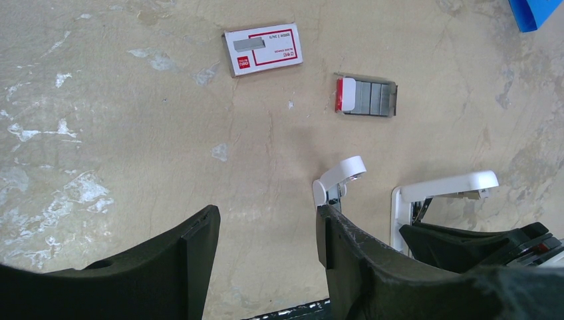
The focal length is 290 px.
Seen from the camera, the spot at (393, 194) lies at a depth of 35.8 cm.
From the viewpoint of this photo, the spot at (200, 259) is 11.1 cm away.
The spot at (218, 170) is at a depth of 27.2 cm.
The extra depth of the spot at (231, 228) over the spot at (210, 247) is 15.7 cm.
The spot at (420, 229) sits 31.9 cm from the camera.
The spot at (487, 143) lies at roughly 41.6 cm from the camera.
Measured point to point, the spot at (218, 170) and the spot at (420, 229) are 22.9 cm apart.
